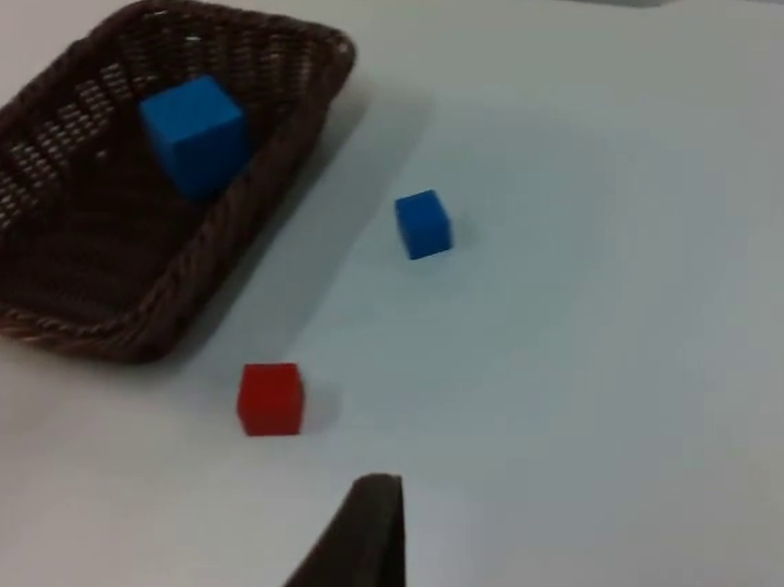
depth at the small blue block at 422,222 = 0.522 meters
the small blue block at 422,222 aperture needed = 0.032 meters
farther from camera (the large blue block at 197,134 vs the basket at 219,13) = the basket
